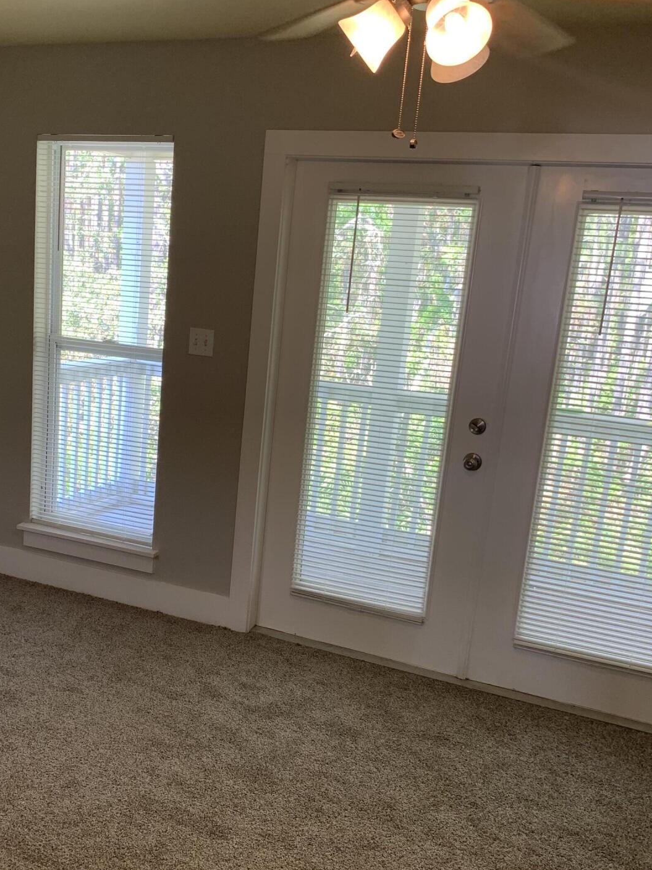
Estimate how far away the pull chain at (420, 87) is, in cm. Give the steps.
Edges: (423, 37), (412, 149)
True span ≈ 21.3 cm
Span in the image = √((423 - 412)² + (149 - 37)²) = 113 px
Focal length ≈ 930 px
Distance = focal length × true span / span in the image = 930 × 21.3 / 113 = 175.3 cm
